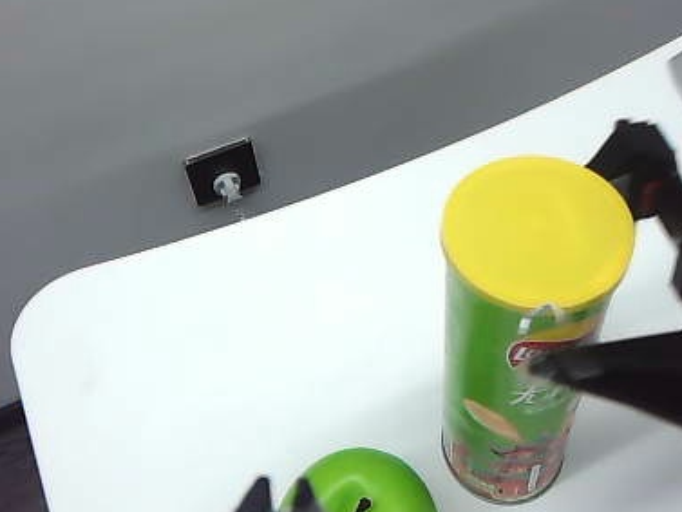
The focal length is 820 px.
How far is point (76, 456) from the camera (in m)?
0.480
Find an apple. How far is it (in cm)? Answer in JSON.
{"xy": [377, 505], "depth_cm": 38.7}
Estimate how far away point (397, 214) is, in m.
0.579
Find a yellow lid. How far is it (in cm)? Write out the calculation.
Pixel: (534, 232)
Edge pixels: (442, 233), (634, 233)
Apparent size = 634 - 442 = 192 px
True size: about 7.0 cm
Distance = focal length * true size / apparent size = 820 * 7.0 / 192 = 29.9 cm
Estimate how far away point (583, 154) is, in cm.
60.0
